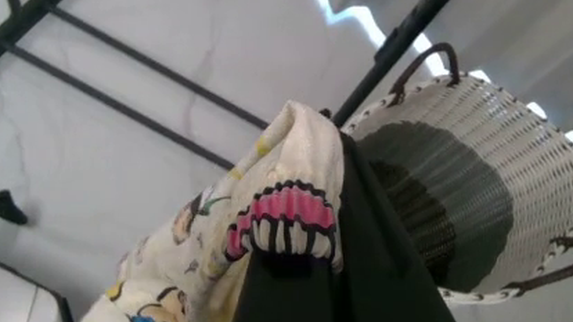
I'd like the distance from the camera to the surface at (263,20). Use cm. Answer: Its depth is about 121.5 cm.
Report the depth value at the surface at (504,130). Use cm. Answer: 80.7 cm or so.
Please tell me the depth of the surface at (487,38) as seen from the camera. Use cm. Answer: 117.8 cm.
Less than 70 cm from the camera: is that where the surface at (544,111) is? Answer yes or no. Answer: no
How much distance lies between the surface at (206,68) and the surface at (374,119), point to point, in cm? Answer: approx 57.2 cm
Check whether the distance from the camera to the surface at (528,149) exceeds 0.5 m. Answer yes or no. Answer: yes
